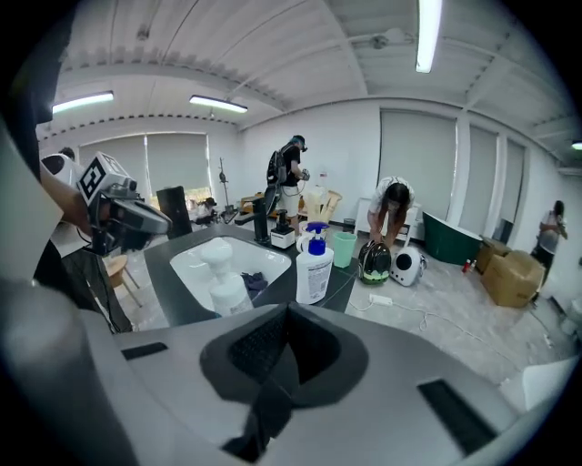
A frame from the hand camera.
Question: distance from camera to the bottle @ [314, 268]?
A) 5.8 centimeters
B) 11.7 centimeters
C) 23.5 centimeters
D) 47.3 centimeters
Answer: C) 23.5 centimeters

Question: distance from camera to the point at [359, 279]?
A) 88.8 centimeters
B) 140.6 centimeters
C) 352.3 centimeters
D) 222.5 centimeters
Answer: B) 140.6 centimeters

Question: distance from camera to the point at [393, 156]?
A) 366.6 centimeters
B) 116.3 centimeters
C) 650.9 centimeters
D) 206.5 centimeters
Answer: D) 206.5 centimeters

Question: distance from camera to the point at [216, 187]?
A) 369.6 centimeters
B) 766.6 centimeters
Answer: A) 369.6 centimeters

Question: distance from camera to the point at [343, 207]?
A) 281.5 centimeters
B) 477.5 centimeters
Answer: A) 281.5 centimeters

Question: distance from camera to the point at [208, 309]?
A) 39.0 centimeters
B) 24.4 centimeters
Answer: B) 24.4 centimeters

